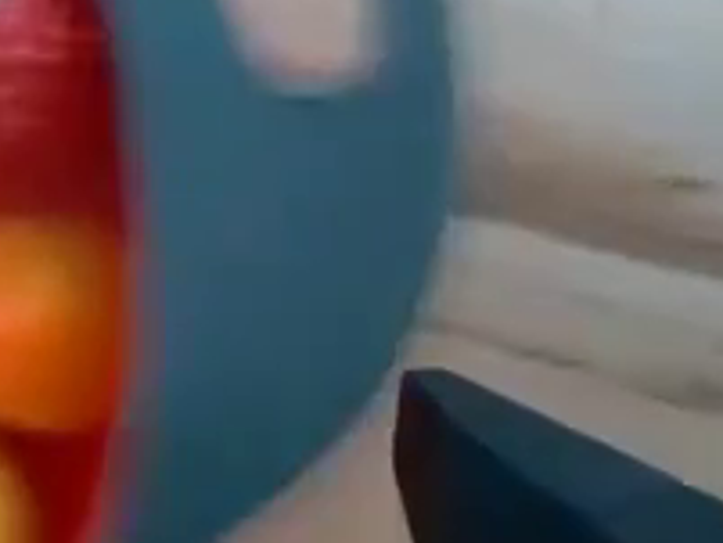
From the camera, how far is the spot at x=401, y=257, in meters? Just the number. 0.100
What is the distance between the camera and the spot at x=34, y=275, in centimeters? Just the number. 12.7
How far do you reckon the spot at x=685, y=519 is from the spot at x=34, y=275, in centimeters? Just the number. 7.3
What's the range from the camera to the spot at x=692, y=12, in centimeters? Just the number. 17.3
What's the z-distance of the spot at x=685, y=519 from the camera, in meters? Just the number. 0.082
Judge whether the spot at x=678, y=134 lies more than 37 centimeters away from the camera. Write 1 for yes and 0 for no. 0
